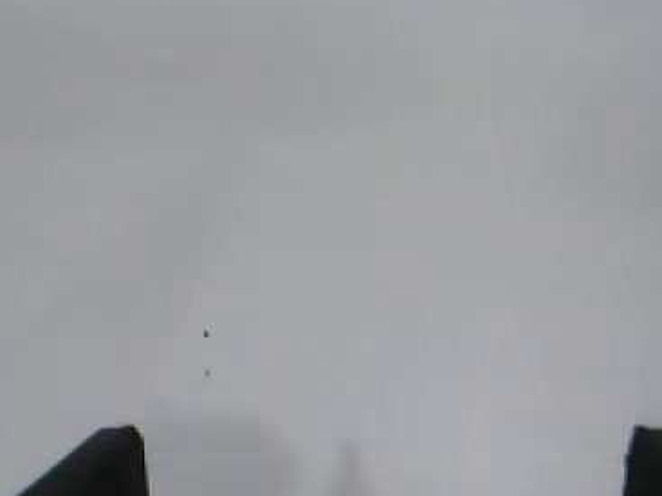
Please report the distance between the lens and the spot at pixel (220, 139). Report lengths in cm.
That's 50.2 cm.
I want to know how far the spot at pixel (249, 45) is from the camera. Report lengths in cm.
I'd estimate 51.3 cm.
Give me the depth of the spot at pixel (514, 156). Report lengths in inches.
Approximately 19.3 in.
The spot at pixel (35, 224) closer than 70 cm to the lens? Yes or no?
yes
